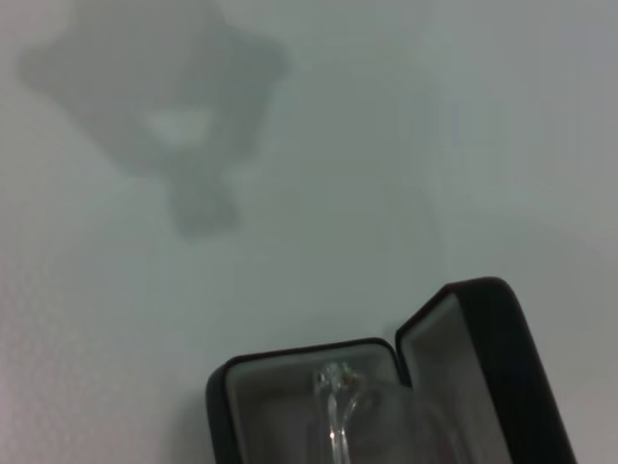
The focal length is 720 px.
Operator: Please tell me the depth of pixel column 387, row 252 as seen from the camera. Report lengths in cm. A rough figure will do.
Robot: 28 centimetres
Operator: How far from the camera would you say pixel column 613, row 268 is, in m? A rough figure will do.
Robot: 0.33 metres
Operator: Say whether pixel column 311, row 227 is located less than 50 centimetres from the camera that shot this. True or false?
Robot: true
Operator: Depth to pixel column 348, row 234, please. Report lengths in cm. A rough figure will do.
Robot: 27 centimetres
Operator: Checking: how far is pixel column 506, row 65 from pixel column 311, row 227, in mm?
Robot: 147 millimetres
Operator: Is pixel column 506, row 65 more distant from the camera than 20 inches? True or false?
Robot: false
